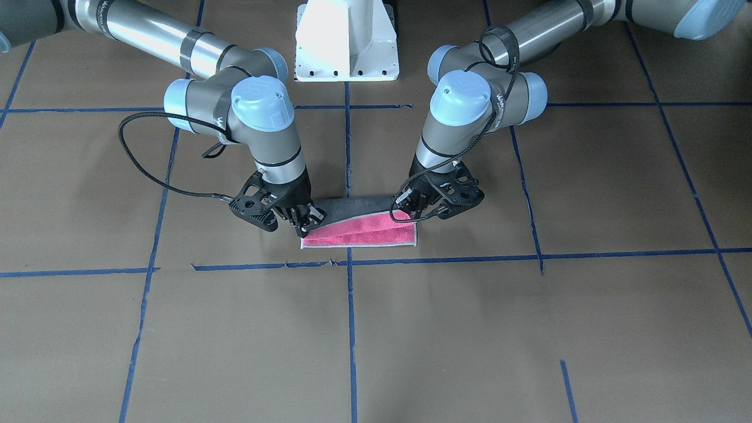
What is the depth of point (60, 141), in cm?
92.3
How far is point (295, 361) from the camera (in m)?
0.755
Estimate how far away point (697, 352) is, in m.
0.787
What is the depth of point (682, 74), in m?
1.090
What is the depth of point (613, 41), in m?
1.129
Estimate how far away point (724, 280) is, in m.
0.851
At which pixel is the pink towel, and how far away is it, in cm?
(353, 222), 84.2 cm
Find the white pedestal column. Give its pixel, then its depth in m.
(336, 40), 1.005 m
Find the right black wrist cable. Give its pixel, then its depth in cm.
(216, 151), 92.6 cm
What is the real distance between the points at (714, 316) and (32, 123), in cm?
153.4
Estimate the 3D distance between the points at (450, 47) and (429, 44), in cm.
40.2
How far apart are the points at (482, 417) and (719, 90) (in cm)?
106.0
